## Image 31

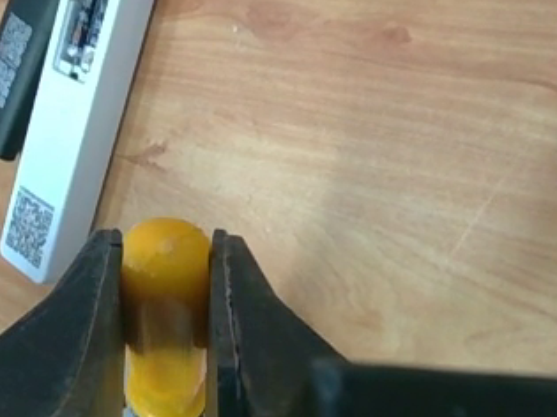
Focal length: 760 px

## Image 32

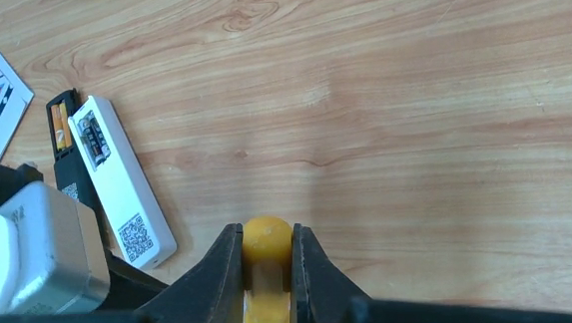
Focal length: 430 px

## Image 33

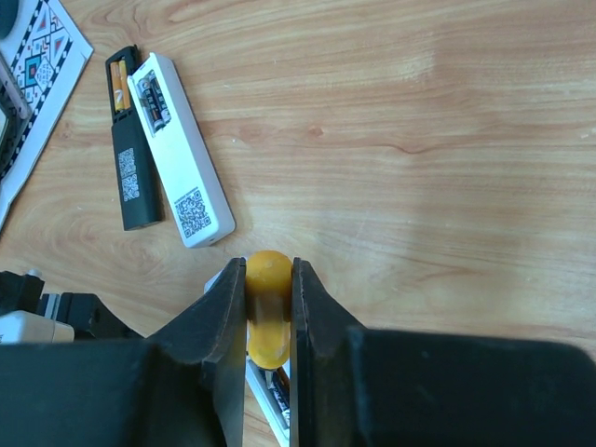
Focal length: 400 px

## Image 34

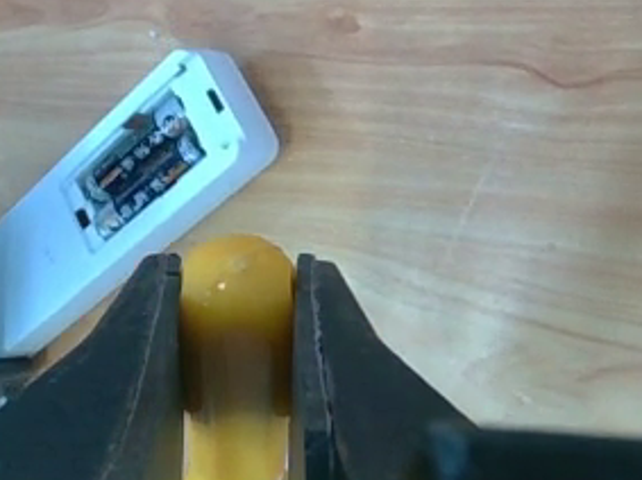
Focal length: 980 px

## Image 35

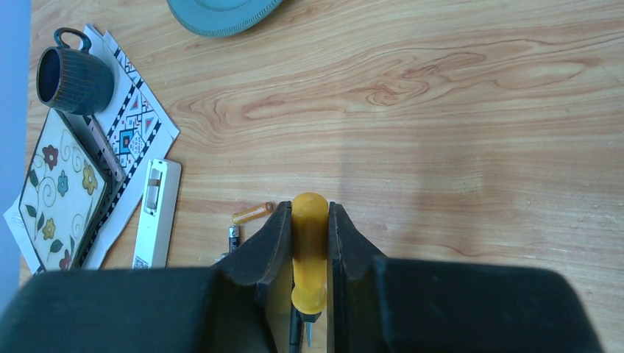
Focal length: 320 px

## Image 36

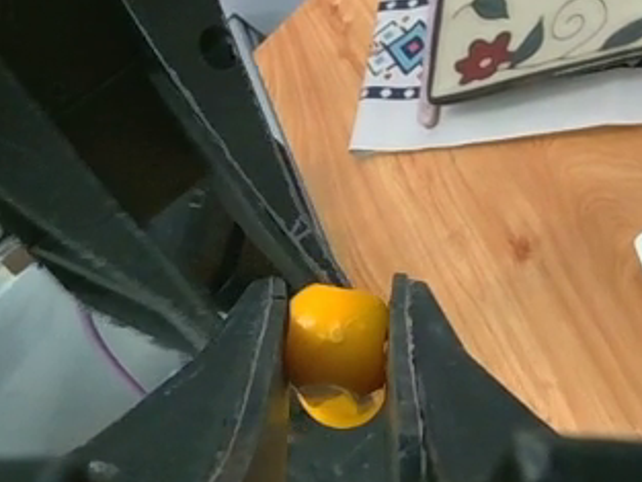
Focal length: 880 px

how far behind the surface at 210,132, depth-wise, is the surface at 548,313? Around 29.2 cm deeper.
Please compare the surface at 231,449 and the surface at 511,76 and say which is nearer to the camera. Pretty sure it's the surface at 231,449.
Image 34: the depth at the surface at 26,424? I'd estimate 8.3 cm.
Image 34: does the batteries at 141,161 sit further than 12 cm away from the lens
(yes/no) Yes.
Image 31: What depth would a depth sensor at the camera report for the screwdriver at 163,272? The screwdriver at 163,272 sits about 12.3 cm away.
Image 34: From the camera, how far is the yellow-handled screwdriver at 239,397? I'd estimate 13.3 cm.
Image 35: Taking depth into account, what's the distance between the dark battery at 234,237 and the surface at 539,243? Just about 23.8 cm.
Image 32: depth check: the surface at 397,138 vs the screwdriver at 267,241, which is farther The surface at 397,138, I'd say.
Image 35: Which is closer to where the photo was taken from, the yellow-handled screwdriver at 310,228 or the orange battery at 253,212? The yellow-handled screwdriver is in front.
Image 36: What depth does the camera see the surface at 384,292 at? Roughly 56.8 cm.
